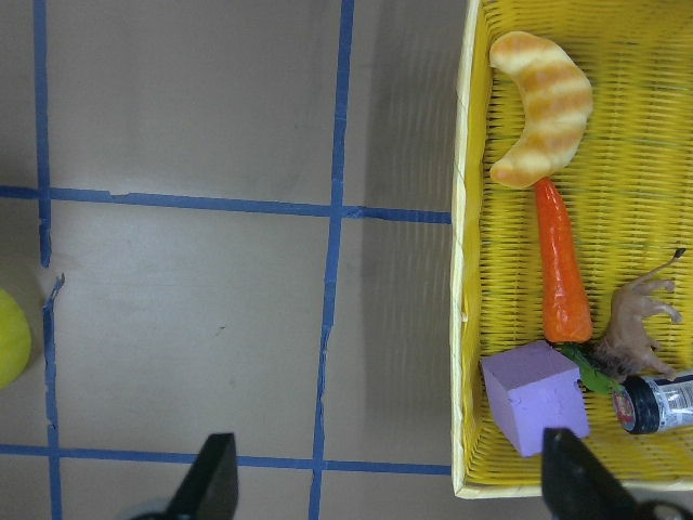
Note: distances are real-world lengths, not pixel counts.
Input: Point (448, 320) from point (192, 441), distance? Reply in plain English.
Output: In the real scene, point (448, 320) and point (192, 441) are separated by 25.6cm, point to point.
Input: From this vantage point, how far off is point (448, 320)? Reply in plain English.
Output: The camera depth at point (448, 320) is 43.8cm.
Input: Under 7cm from the camera, point (209, 502)?
Output: no
